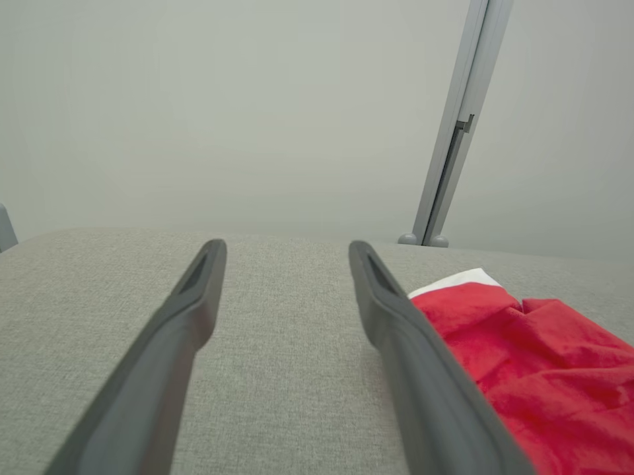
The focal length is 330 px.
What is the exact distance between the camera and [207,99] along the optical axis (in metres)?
0.616

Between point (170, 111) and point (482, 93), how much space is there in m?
0.605

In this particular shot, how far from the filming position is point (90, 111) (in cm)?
62.7

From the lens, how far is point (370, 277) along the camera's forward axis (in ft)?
0.295

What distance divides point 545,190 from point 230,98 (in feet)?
2.233

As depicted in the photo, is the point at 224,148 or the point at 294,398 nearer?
the point at 294,398

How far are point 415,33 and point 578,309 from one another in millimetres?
495

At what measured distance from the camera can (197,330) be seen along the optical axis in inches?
3.08

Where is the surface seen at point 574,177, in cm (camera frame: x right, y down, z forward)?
(53.6, -12.5, 68.8)

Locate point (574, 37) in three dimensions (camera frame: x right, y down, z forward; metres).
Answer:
(0.453, -0.352, 0.562)

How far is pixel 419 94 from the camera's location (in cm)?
61.2

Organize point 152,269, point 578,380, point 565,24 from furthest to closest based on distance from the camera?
point 565,24
point 152,269
point 578,380

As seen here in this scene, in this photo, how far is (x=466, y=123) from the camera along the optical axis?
2.107 feet

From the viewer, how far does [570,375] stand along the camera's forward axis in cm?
20.4

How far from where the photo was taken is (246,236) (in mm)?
434

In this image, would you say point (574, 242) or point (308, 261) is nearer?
point (308, 261)

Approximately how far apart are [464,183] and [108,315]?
680 mm
